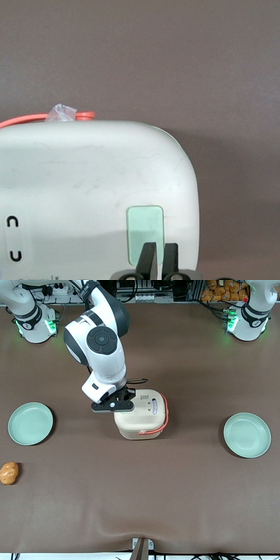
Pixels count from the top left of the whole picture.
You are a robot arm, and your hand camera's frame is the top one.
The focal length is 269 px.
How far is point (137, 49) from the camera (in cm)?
35.1
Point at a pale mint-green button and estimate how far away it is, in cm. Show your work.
Pixel: (145, 226)
Edge pixels: (126, 236), (164, 235)
Apparent span = √((164 − 126)² + (236 − 235)²) = 38 px
Actual span ≈ 2.7 cm
Distance from the camera = focal length × actual span ÷ apparent span = 269 × 2.7 ÷ 38 = 19.1 cm
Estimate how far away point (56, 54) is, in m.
0.351
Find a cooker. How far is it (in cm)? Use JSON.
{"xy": [73, 200], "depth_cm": 18.5}
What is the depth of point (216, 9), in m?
0.345
